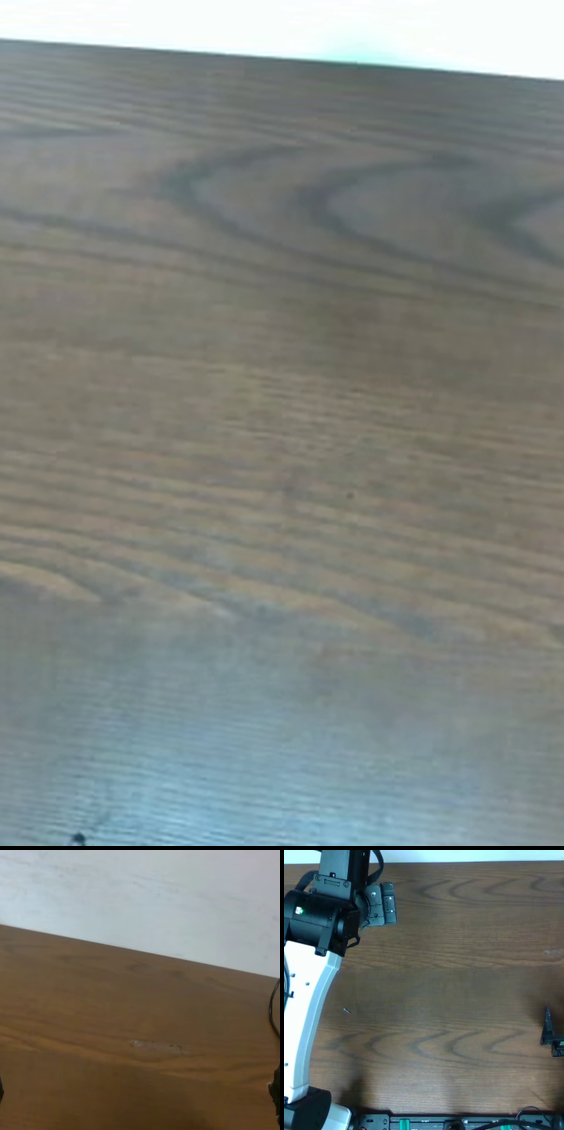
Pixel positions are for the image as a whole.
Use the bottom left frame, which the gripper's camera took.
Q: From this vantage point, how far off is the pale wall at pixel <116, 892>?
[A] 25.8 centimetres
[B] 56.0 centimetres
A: B
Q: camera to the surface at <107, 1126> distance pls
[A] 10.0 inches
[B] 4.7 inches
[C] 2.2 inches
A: A
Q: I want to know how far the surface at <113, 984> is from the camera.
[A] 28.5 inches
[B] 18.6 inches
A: B
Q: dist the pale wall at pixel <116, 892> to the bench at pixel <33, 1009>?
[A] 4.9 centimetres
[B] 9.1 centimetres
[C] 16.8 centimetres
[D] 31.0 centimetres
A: D
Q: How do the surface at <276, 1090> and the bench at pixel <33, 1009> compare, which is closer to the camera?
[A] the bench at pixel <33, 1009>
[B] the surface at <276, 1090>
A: B
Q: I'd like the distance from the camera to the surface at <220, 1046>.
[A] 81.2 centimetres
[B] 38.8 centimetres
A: B
